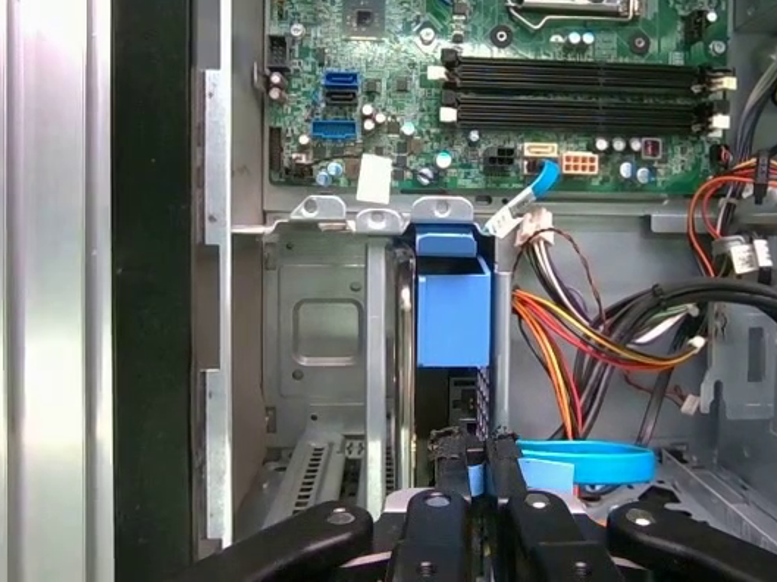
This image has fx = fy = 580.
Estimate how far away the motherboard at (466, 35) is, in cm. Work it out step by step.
Physical span ≈ 24.9 cm
Edge pixels: (268, 35), (727, 35)
Span in pixels = 727 − 268 = 459 px
Distance = focal length × physical span ÷ span in pixels = 580 × 24.9 ÷ 459 = 31.5 cm
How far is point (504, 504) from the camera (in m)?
0.118
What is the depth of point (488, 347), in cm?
16.8
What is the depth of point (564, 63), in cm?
30.7
